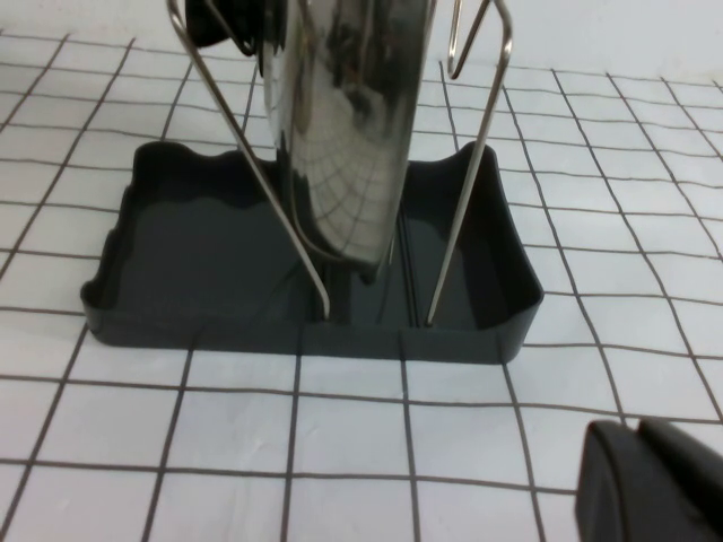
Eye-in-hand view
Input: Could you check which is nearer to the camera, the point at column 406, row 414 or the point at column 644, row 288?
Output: The point at column 406, row 414.
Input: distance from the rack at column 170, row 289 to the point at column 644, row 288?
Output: 250 mm.
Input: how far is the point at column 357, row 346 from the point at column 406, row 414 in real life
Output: 37 mm.
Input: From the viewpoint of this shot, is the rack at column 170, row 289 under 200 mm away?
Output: No.
